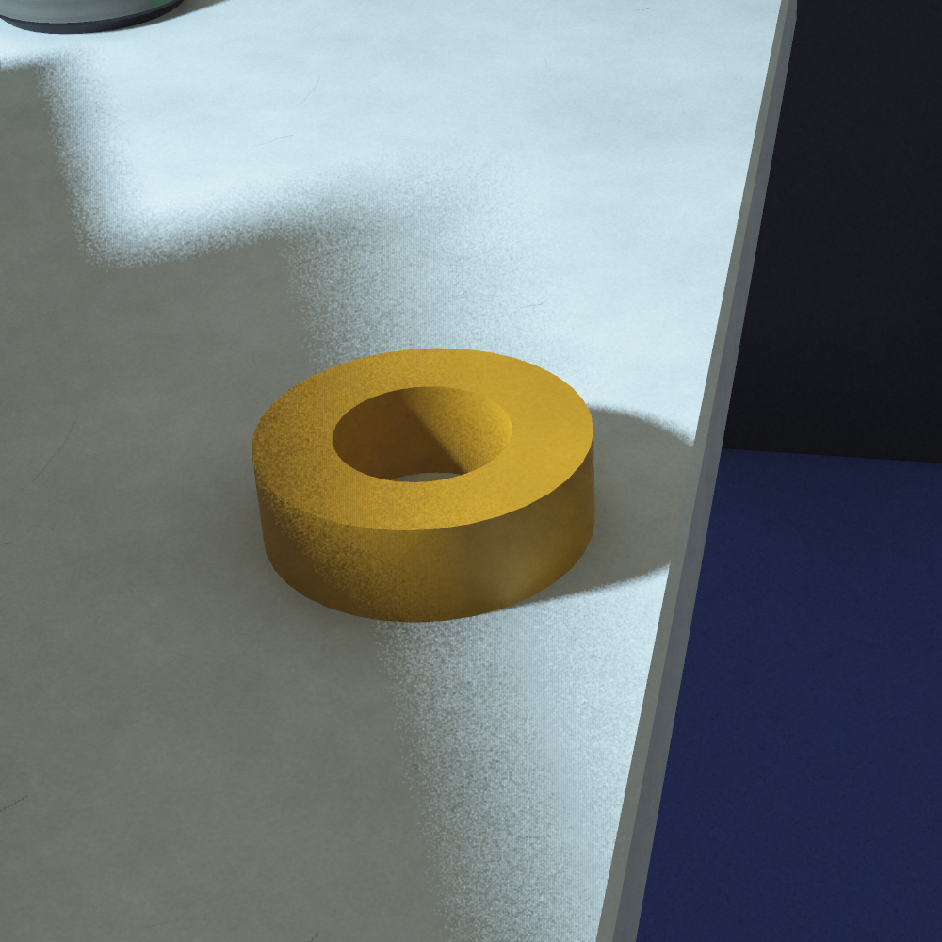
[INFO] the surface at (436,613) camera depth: 32 centimetres
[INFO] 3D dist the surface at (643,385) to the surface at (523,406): 5 centimetres
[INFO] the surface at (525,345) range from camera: 40 centimetres
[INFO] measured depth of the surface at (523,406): 34 centimetres
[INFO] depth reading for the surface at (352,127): 50 centimetres
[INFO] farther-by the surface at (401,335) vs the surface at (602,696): 10 centimetres
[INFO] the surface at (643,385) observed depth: 38 centimetres
